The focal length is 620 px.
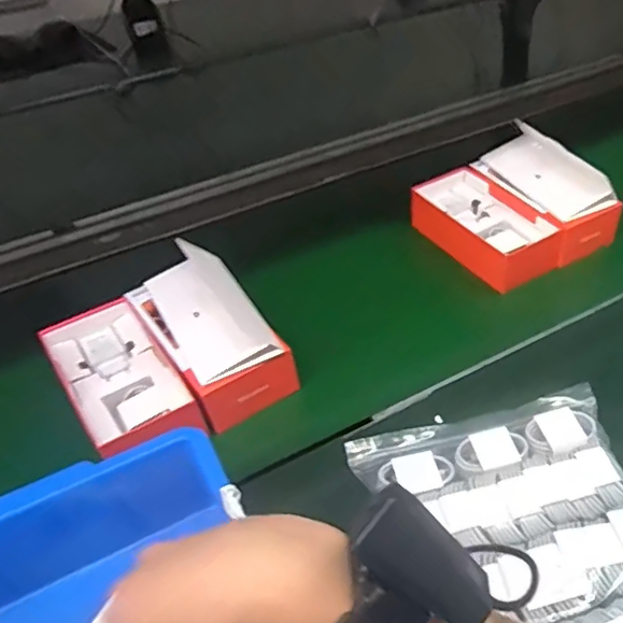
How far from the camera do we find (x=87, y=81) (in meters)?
1.265

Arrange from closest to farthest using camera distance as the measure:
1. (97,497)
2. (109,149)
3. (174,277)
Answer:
(97,497), (174,277), (109,149)

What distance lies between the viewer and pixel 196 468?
0.491 m

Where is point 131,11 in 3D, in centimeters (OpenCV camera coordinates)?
(-31.5, -54.1, 132.9)

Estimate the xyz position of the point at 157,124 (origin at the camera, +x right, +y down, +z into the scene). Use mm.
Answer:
(-291, -358, 1380)

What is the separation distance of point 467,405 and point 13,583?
0.398 metres

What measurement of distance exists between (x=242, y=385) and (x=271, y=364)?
0.033 metres

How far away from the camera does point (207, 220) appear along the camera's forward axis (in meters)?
0.874

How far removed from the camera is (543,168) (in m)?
0.746

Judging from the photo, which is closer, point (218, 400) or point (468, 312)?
point (218, 400)

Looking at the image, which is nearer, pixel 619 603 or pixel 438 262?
pixel 619 603

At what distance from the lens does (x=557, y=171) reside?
734 millimetres

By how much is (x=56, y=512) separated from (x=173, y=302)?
0.241 meters

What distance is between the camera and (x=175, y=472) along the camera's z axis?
49.4 centimetres

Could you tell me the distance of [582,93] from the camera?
1.068m

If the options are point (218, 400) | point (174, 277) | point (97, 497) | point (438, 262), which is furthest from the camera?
point (438, 262)

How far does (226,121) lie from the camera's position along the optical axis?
55.45 inches

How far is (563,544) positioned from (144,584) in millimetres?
301

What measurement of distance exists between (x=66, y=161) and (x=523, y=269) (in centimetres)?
98.6

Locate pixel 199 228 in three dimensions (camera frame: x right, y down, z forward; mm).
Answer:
(-138, -101, 873)

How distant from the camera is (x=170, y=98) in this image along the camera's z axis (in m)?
1.348

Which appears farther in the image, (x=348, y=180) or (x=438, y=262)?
(x=348, y=180)

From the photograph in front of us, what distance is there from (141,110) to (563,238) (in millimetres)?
936
